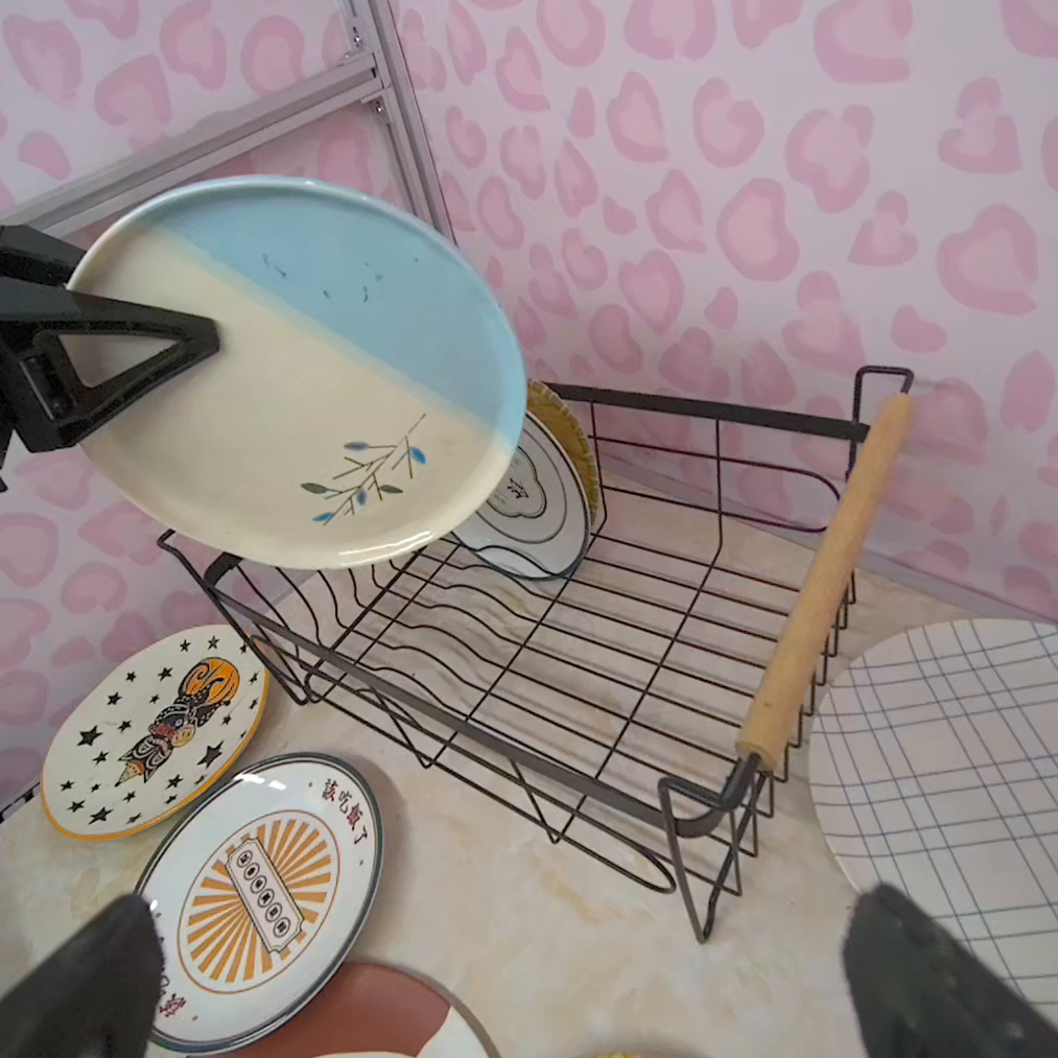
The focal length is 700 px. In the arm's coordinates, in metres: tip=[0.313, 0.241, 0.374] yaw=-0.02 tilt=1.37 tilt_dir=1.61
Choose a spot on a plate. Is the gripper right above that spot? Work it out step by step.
Plate: pixel (331, 439)
Where the gripper would land: below the image
Gap right in the image ≈ -0.096 m
Gap up in the image ≈ 0.249 m
Image right, in the arm's axes = (cos(yaw), sin(yaw)) = (cos(-0.02), sin(-0.02)) = (1.000, -0.020)
Image up, in the arm's axes = (-sin(yaw), cos(yaw)) = (0.020, 1.000)
Move = gap right · image right + gap up · image up = -0.096 · (1.000, -0.020) + 0.249 · (0.020, 1.000) = (-0.091, 0.251) m
Target = tip + move = (0.313, 0.241) + (-0.091, 0.251) = (0.222, 0.492) m
Distance to move = √((-0.091)² + 0.251²) = 0.267 m
Lined up (within 0.02 m)? 0.267 ≥ 0.02, so no
